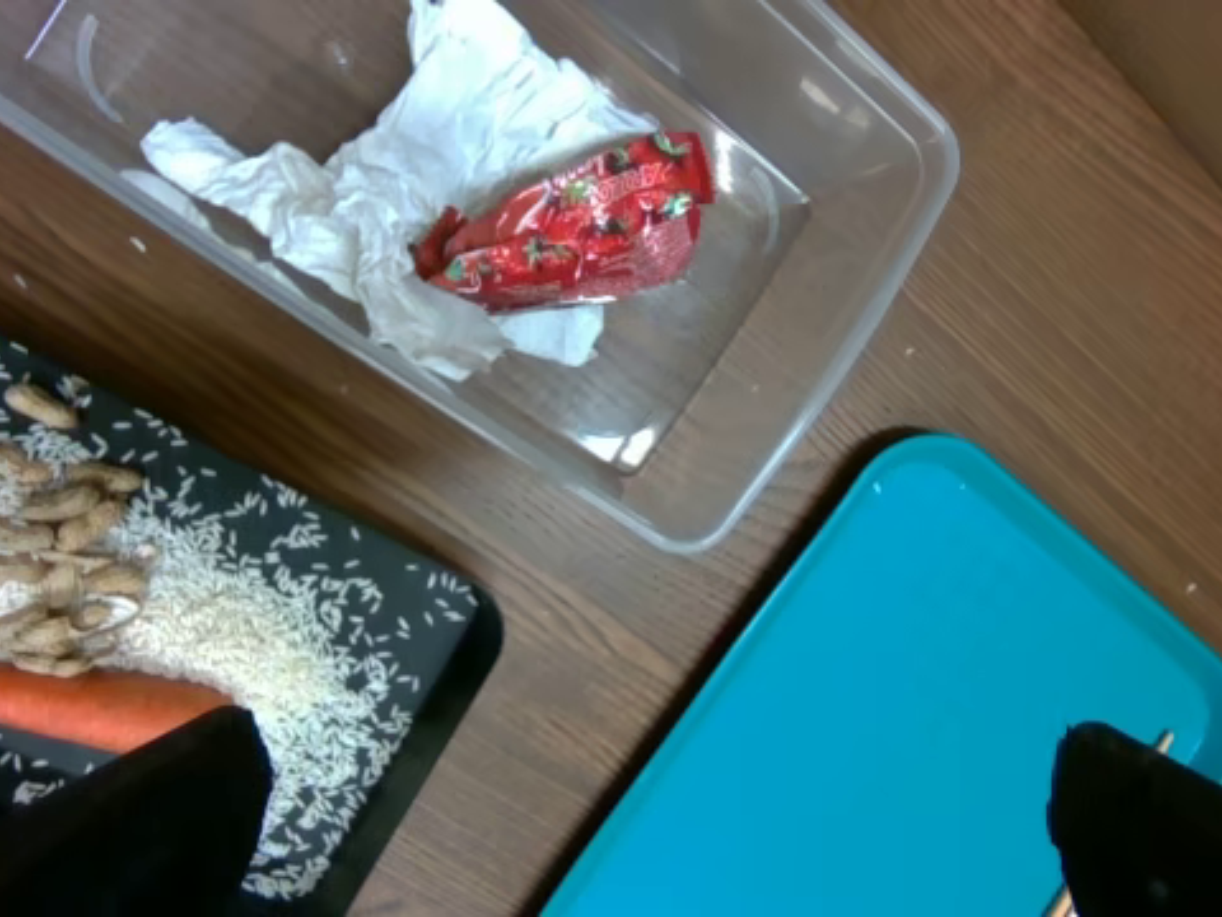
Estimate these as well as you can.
### Viewing this photo on a small screen that starts at the top and scrolls down, which of the red wrapper or the carrot comes into view first?
the red wrapper

### For someone standing opposite the camera and facing it, is the carrot to their right or left of the red wrapper?
right

### If the camera pans left, does the carrot leave the frame earlier or later than whatever is at the centre right now?
later

### Which has less clearance from the photo's top edge, the red wrapper or the carrot?
the red wrapper

